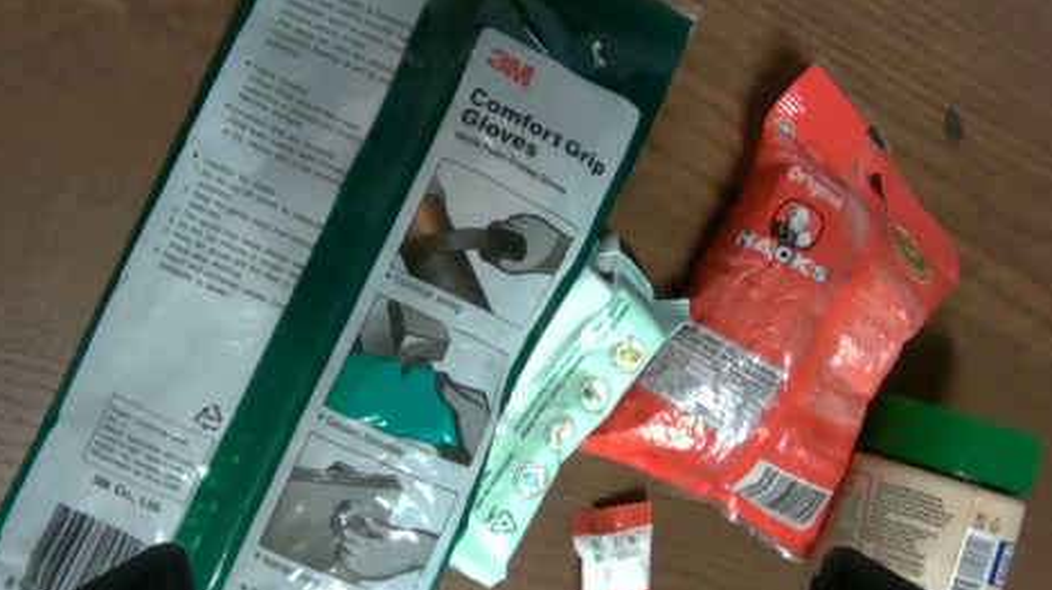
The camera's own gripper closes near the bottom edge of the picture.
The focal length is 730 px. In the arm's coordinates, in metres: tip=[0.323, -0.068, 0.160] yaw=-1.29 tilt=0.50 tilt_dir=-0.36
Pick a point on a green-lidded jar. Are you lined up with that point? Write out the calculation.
Green-lidded jar: pixel (944, 467)
Going straight down, the gripper lands at: (353, 410)
Gap right in the picture ~ 0.214 m
Gap up in the picture ~ -0.026 m
Picture right, in the arm's axes = (cos(yaw), sin(yaw)) = (cos(-1.29), sin(-1.29)) = (0.277, -0.961)
Picture up, in the arm's axes = (-sin(yaw), cos(yaw)) = (0.961, 0.277)
Move = gap right * picture right + gap up * picture up = 0.214 * (0.277, -0.961) + (-0.026) * (0.961, 0.277) = (0.034, -0.213) m
New position = tip + move = (0.323, -0.068) + (0.034, -0.213) = (0.357, -0.281) m
Distance to move = sqrt(0.034**2 + (-0.213)**2) = 0.216 m
Lined up (within 0.02 m)? 0.216 >= 0.02, so no
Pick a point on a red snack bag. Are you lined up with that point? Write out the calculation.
Red snack bag: pixel (830, 271)
Going straight down, the gripper lands at: (353, 410)
Gap right in the picture ~ 0.168 m
Gap up in the picture ~ 0.046 m
Picture right, in the arm's axes = (cos(yaw), sin(yaw)) = (cos(-1.29), sin(-1.29)) = (0.277, -0.961)
Picture up, in the arm's axes = (-sin(yaw), cos(yaw)) = (0.961, 0.277)
Move = gap right * picture right + gap up * picture up = 0.168 * (0.277, -0.961) + 0.046 * (0.961, 0.277) = (0.091, -0.149) m
New position = tip + move = (0.323, -0.068) + (0.091, -0.149) = (0.414, -0.217) m
Distance to move = sqrt(0.091**2 + (-0.149)**2) = 0.175 m
Lined up (within 0.02 m)? 0.175 >= 0.02, so no
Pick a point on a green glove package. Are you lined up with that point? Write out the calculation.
Green glove package: pixel (408, 145)
Going straight down, the gripper lands at: (353, 410)
Gap right in the picture ~ 0.018 m
Gap up in the picture ~ 0.083 m
Picture right, in the arm's axes = (cos(yaw), sin(yaw)) = (cos(-1.29), sin(-1.29)) = (0.277, -0.961)
Picture up, in the arm's axes = (-sin(yaw), cos(yaw)) = (0.961, 0.277)
Move = gap right * picture right + gap up * picture up = 0.018 * (0.277, -0.961) + 0.083 * (0.961, 0.277) = (0.085, 0.006) m
New position = tip + move = (0.323, -0.068) + (0.085, 0.006) = (0.408, -0.062) m
Distance to move = sqrt(0.085**2 + 0.006**2) = 0.085 m
Lined up (within 0.02 m)? 0.085 >= 0.02, so no
